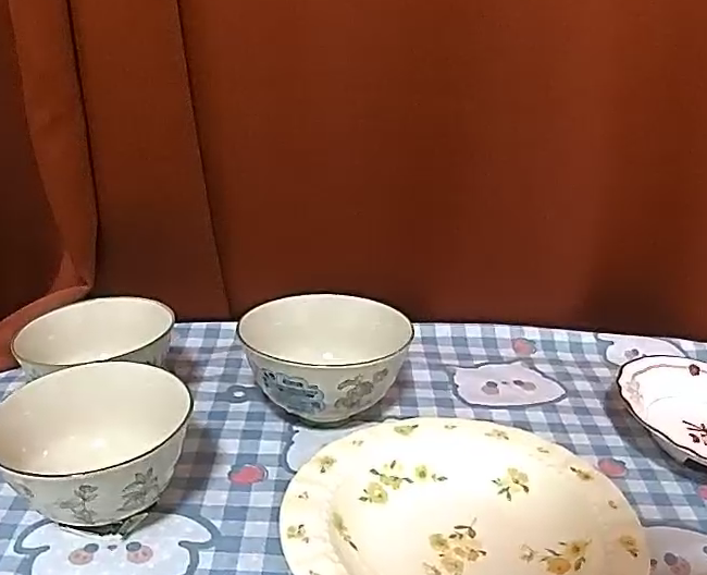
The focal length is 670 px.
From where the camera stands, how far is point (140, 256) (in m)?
0.609

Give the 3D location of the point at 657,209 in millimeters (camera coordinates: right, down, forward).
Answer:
(298, -92, 616)

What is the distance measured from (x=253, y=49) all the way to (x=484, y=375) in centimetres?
34.2

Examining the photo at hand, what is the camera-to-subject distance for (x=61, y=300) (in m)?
0.568

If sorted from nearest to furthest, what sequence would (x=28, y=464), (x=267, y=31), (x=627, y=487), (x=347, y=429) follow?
(x=28, y=464) → (x=627, y=487) → (x=347, y=429) → (x=267, y=31)

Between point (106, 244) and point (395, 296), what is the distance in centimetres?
27.9

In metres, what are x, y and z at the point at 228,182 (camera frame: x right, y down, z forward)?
(-0.109, -0.098, 0.601)

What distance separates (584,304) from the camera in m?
0.661

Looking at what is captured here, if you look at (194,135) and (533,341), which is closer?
(194,135)

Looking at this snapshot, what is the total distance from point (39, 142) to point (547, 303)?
1.627ft

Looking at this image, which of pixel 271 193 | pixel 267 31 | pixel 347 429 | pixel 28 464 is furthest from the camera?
pixel 271 193

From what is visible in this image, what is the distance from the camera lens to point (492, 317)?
26.25 inches

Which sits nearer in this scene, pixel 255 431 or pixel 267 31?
pixel 255 431

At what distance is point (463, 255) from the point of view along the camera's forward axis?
0.639 m

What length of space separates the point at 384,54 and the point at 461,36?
0.069 metres

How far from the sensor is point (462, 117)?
1.912 ft

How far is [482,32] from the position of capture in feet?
1.811

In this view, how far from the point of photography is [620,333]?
0.669 meters

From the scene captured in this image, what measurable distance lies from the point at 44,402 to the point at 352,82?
36.4cm

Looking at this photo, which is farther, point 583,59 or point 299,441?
point 583,59

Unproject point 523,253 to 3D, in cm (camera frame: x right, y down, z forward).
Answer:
(16.4, -3.8, 63.8)

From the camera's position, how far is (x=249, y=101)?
0.570 m

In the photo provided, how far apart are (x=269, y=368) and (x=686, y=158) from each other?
452mm
